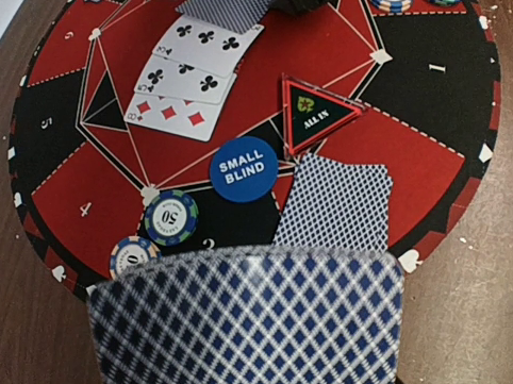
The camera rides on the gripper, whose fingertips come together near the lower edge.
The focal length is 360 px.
Distance from the jaw tips to the chip @ (171, 216) along the approach axis? Answer: 0.150 m
how far ahead along the gripper direction is the blue button Answer: 0.167 m
The gripper needs to line up with the chip @ (171, 216); what side-to-side move does that take? Answer: 0.064 m left
If I wanted my jaws lined up with the blue button, how far would I slide sideways? Answer: 0.013 m left
